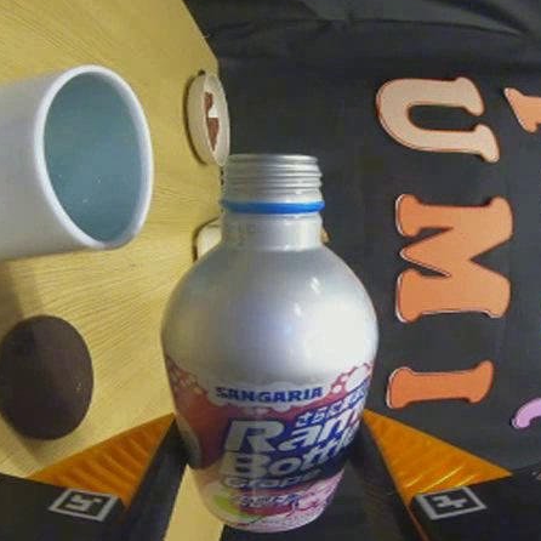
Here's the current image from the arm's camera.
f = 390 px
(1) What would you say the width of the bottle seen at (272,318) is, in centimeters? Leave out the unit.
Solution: 6.1
